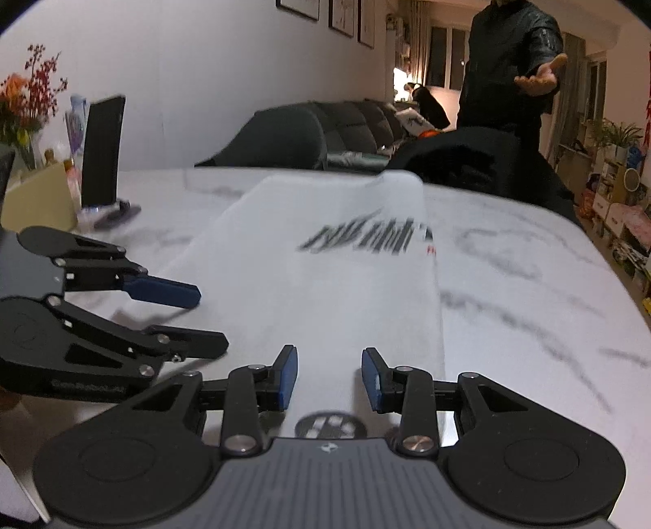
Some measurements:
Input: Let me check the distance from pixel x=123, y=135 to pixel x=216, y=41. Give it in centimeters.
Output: roughly 60 cm
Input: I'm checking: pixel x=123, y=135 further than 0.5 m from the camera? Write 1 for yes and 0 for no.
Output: 1
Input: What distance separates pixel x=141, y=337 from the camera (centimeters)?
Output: roughly 12 cm
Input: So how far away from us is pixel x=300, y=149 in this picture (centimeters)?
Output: roughly 111 cm
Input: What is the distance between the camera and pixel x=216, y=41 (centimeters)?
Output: roughly 91 cm
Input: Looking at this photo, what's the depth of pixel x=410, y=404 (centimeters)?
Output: roughly 7 cm
